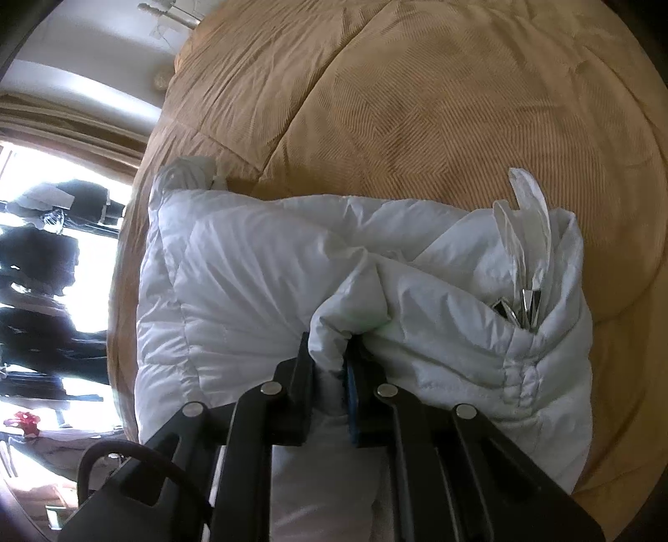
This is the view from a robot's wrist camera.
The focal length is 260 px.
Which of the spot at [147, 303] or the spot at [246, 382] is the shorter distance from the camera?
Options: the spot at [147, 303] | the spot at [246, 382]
the spot at [246, 382]

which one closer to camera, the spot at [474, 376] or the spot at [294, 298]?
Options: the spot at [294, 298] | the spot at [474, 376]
the spot at [474, 376]

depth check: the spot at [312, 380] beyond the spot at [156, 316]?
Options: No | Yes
No

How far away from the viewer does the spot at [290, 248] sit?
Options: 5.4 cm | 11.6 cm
11.6 cm

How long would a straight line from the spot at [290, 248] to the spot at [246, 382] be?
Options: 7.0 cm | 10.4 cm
7.0 cm

